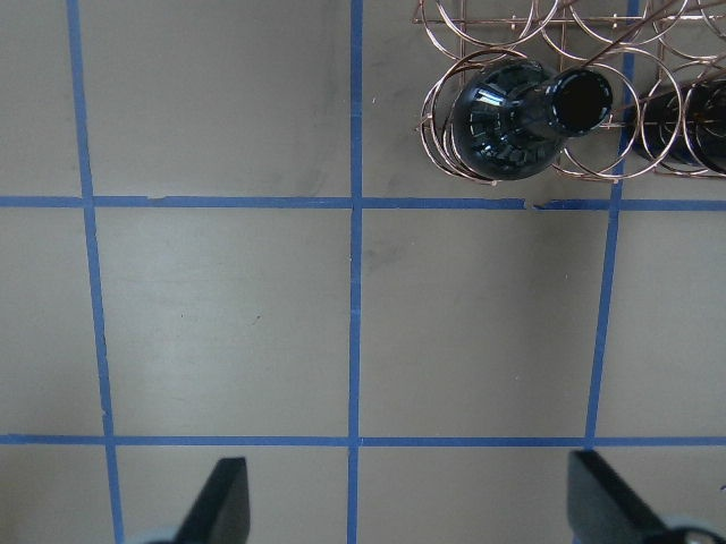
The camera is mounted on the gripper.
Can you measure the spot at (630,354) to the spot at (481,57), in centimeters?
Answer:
32 centimeters
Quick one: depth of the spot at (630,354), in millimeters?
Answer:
511 millimeters
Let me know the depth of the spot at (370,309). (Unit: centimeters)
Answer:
50 centimeters
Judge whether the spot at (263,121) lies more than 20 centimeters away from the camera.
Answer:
yes
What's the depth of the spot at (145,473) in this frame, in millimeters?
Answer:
533 millimeters
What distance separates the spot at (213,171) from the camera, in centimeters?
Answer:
47 centimeters
